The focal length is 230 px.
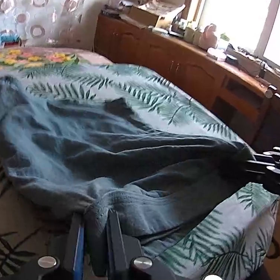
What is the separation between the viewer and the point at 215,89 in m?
1.50

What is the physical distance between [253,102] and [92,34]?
1782 mm

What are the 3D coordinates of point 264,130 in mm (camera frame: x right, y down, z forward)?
(519, -51, 847)

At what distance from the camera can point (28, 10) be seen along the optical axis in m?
1.71

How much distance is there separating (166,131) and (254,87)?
3.765 ft

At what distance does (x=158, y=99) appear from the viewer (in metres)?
0.49

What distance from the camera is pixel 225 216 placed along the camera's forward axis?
26.8cm

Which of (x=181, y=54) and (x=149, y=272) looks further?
(x=181, y=54)

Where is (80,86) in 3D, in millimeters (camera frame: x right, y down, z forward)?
(-113, -108, 431)

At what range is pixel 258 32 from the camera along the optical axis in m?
1.60

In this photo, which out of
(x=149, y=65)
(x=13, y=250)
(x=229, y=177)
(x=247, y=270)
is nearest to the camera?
(x=13, y=250)

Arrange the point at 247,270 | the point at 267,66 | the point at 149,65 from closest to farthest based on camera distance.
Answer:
the point at 247,270
the point at 267,66
the point at 149,65

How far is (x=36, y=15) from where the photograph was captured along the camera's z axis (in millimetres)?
1786

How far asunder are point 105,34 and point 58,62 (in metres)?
1.12

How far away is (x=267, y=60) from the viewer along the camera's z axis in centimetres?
160.8

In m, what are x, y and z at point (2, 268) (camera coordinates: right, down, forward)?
(-0.104, 0.101, 0.135)

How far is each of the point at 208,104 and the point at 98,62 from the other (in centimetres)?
80.4

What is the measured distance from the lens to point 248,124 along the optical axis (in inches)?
58.38

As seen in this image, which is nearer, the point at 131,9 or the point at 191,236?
the point at 191,236

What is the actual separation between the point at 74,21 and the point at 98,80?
1993 mm

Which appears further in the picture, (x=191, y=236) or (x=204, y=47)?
(x=204, y=47)

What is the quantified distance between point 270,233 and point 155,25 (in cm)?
190.0

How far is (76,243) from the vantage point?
82 millimetres
